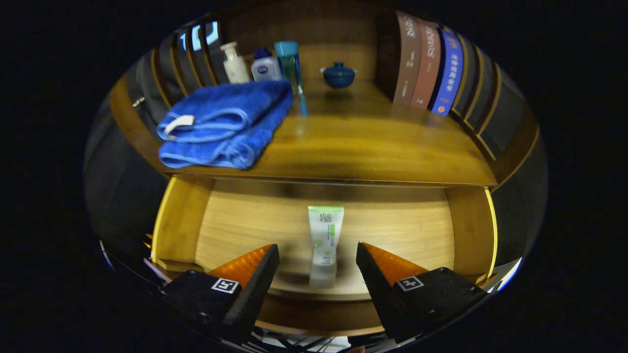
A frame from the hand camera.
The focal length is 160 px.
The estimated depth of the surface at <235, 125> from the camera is 5.7 in.
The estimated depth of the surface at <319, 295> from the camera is 6.7 in.
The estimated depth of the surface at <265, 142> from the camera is 6.8 in.
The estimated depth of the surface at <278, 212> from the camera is 9.6 in.
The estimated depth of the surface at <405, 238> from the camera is 8.1 in.
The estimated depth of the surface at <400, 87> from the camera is 8.0 in.
